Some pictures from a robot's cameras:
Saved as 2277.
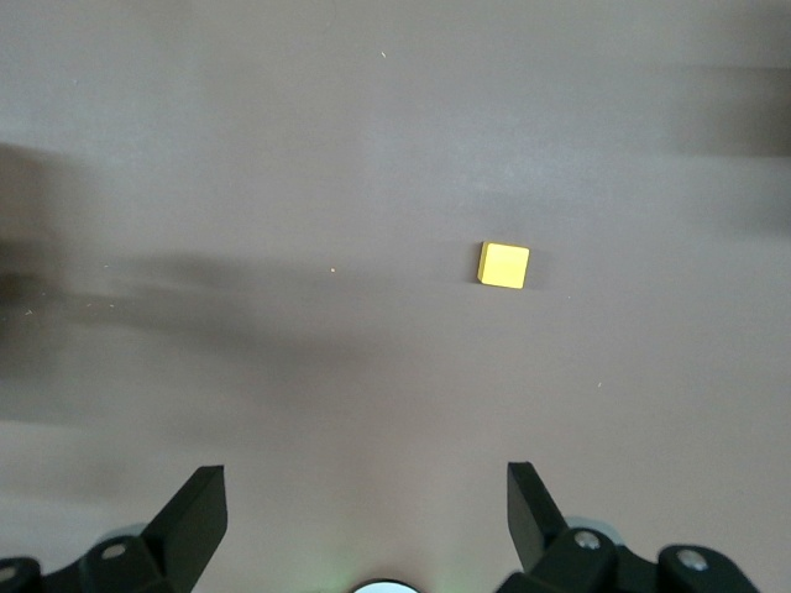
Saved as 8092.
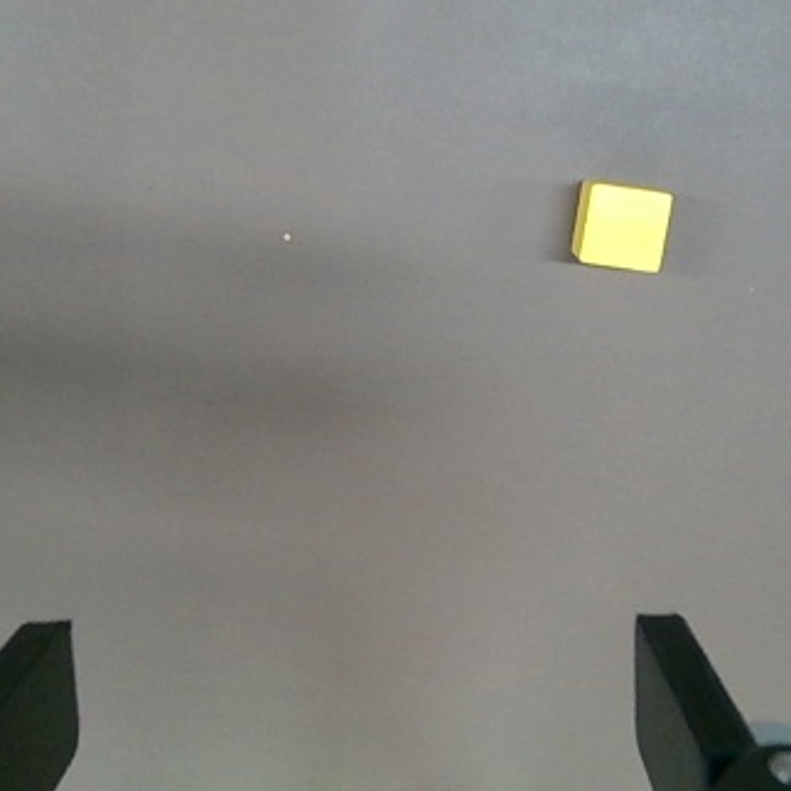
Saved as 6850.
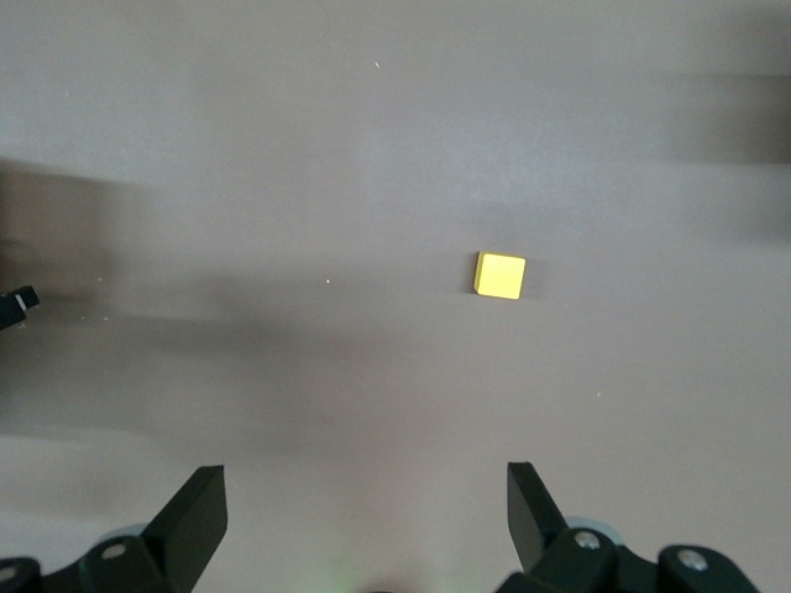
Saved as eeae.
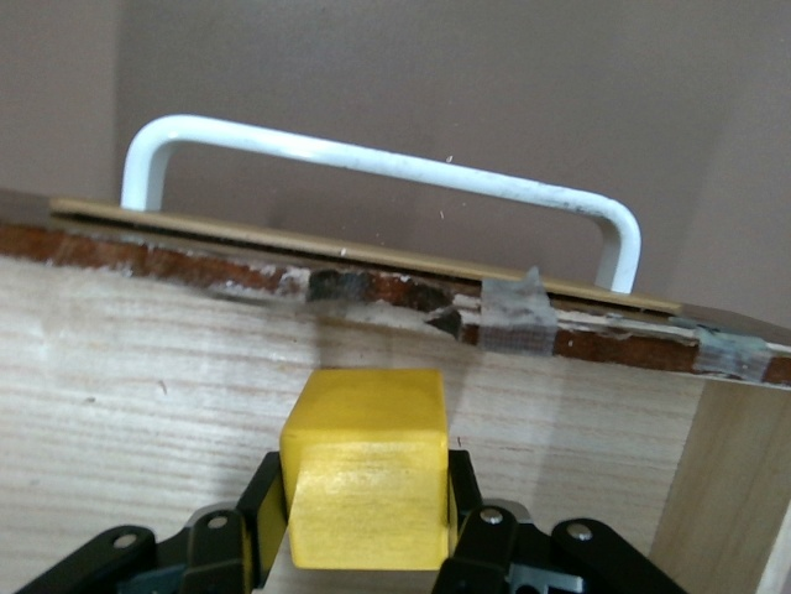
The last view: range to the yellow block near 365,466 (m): 0.142
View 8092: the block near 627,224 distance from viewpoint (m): 0.586
